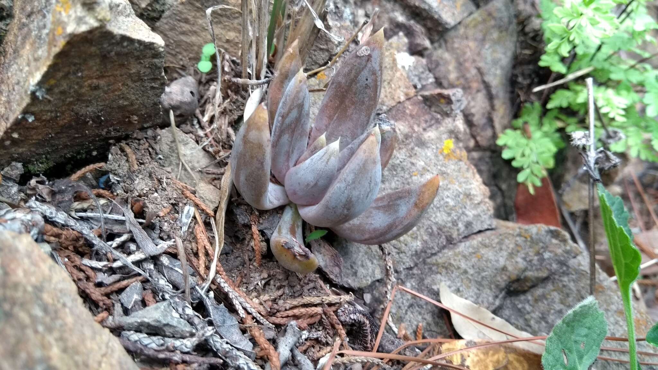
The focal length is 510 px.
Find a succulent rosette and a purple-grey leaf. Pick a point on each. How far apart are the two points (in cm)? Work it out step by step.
Succulent rosette: at (325, 158), depth ≈ 22.9 cm
Purple-grey leaf: at (352, 94), depth ≈ 25.1 cm
Difference across the image ≈ 3.5 cm
Depth difference = 25.1 - 22.9 = 2.2 cm
Total distance = √(difference across the image² + depth difference²) = √(3.5² + 2.2²) = 4.1 cm
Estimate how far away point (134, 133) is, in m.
0.250
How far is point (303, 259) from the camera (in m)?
0.225
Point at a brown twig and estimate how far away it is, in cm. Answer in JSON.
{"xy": [168, 355], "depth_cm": 18.9}
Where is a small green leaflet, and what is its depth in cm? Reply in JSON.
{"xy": [619, 239], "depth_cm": 24.3}
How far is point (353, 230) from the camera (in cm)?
24.9
